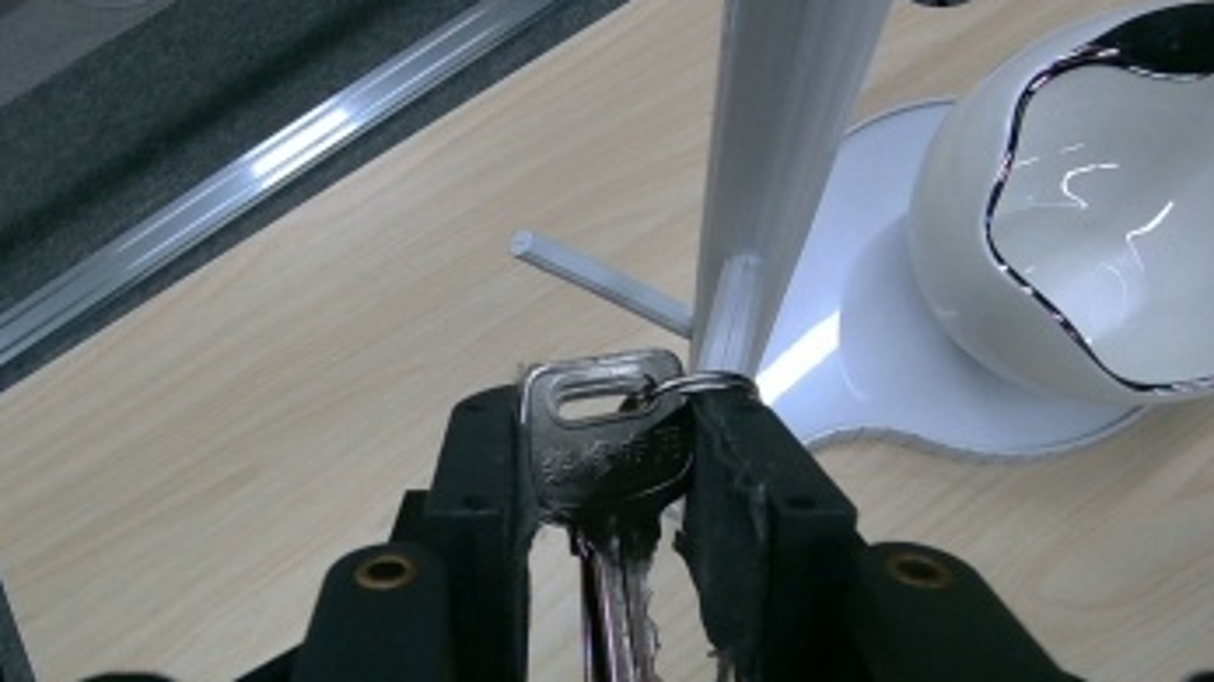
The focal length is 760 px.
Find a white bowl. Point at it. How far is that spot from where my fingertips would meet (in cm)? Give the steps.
Where the fingertips would meet: pixel (610, 446), depth ≈ 11.4 cm
White bowl: pixel (1100, 201), depth ≈ 30.8 cm
Forward = object depth - fingertip depth = 30.8 - 11.4 = 19.4 cm
Right of the fingertips ≈ 21.7 cm
Down from the fingertips ≈ -8.7 cm
Distance = √(forward² + right² + down²) = √(19.4² + 21.7² + (-8.7)²) = 30.4 cm
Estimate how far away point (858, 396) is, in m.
0.318
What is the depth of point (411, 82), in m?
1.162
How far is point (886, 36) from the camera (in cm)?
38.5
